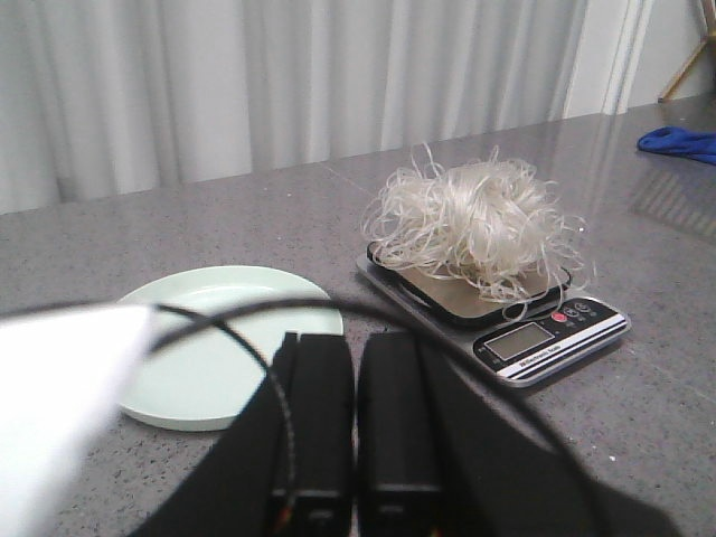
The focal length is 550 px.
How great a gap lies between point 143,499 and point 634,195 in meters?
0.69

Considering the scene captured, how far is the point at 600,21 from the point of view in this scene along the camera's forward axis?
102.2cm

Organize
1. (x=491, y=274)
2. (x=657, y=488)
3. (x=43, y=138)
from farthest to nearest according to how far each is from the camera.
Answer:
(x=43, y=138)
(x=491, y=274)
(x=657, y=488)

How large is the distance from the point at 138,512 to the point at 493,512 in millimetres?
293

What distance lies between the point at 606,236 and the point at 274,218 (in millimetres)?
380

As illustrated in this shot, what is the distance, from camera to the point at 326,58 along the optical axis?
754 millimetres

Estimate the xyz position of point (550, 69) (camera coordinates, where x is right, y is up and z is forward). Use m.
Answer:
(0.361, 0.326, 1.038)

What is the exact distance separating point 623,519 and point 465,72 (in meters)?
0.90

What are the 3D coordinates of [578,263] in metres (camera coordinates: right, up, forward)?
(0.225, -0.020, 0.565)

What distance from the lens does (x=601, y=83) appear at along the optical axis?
3.584ft

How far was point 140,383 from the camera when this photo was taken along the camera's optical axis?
377 mm

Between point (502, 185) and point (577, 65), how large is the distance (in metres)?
0.74

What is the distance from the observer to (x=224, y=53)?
67.7 centimetres

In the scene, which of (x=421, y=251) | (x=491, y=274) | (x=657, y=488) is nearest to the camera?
(x=657, y=488)

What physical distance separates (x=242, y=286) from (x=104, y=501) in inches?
8.45

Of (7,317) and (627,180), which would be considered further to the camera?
(627,180)

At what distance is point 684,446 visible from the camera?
1.156ft

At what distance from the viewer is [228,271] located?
49.0 centimetres

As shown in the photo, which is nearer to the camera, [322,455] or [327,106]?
[322,455]

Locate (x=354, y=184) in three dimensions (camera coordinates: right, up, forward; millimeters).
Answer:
(-7, 82, 752)

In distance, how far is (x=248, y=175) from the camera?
0.76m

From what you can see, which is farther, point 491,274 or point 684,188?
point 684,188

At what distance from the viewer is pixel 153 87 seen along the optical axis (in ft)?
2.22
